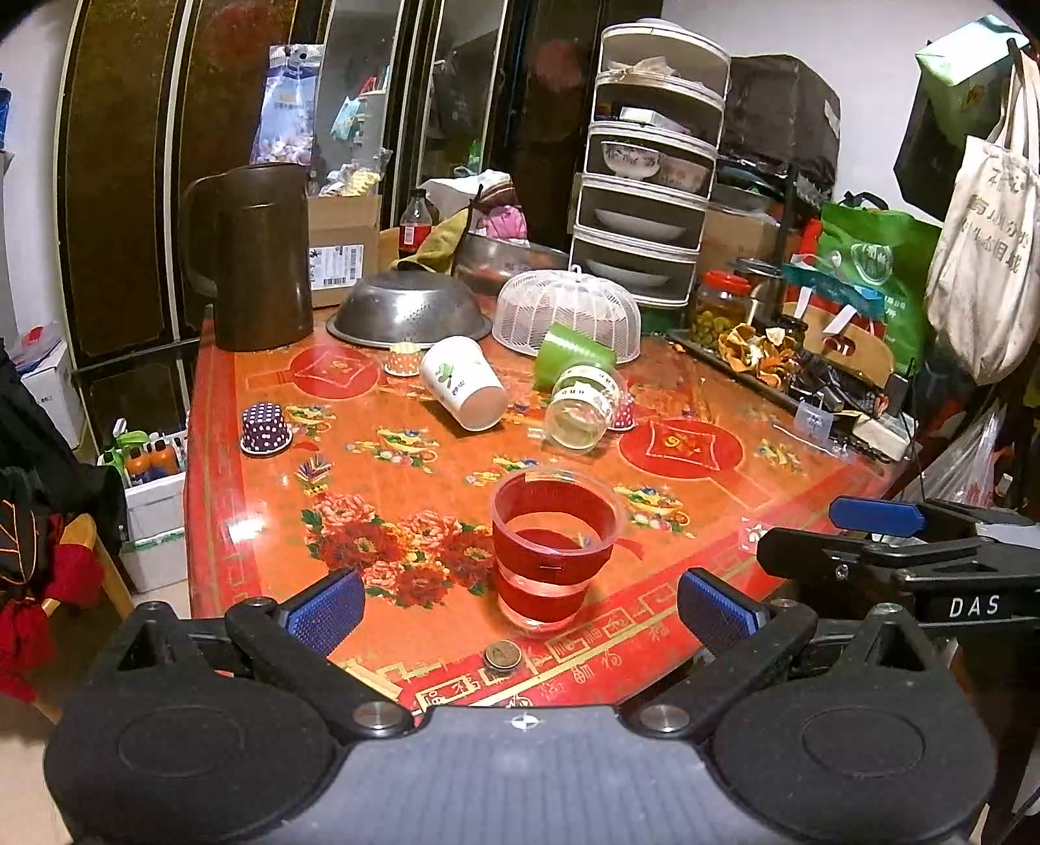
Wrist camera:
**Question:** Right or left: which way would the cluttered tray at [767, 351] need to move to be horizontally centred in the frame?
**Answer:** left

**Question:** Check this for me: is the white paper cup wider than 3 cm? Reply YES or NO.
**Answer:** YES

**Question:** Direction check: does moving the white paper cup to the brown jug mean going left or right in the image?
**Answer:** left

